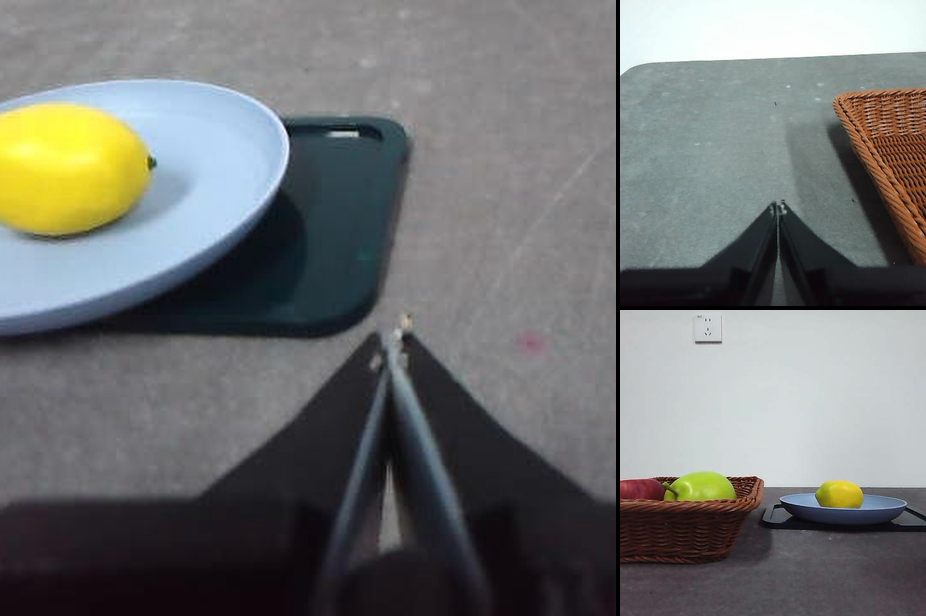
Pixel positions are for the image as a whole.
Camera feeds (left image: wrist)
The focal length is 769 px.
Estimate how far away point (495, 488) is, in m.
0.082
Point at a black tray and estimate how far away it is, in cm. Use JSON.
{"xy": [335, 224], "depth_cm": 35.2}
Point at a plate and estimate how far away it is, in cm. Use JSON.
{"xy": [214, 180], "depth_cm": 37.5}
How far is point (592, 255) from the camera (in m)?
0.328
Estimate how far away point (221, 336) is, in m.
0.305
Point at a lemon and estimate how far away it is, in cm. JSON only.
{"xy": [57, 165], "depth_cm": 32.1}
